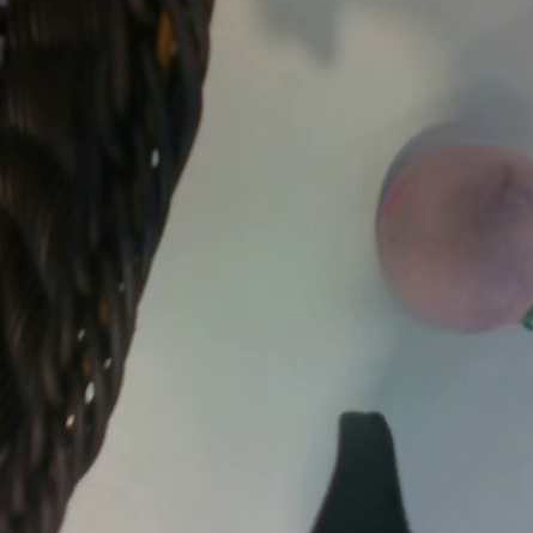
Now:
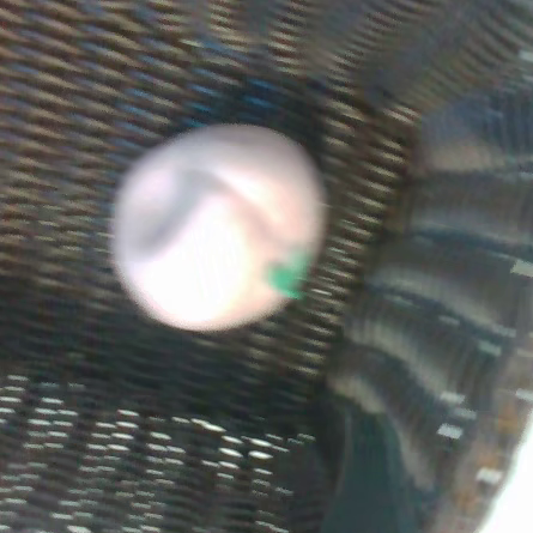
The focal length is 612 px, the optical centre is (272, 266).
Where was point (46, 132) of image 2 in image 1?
out of view
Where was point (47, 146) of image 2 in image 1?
out of view
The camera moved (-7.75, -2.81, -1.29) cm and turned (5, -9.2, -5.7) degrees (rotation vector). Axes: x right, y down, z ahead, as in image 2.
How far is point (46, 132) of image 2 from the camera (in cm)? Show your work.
In image 1: out of view, so can't triangulate
Estimated depth ≈ 26.0 cm
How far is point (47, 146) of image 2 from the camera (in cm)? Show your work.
In image 1: out of view, so can't triangulate
Estimated depth ≈ 26.0 cm
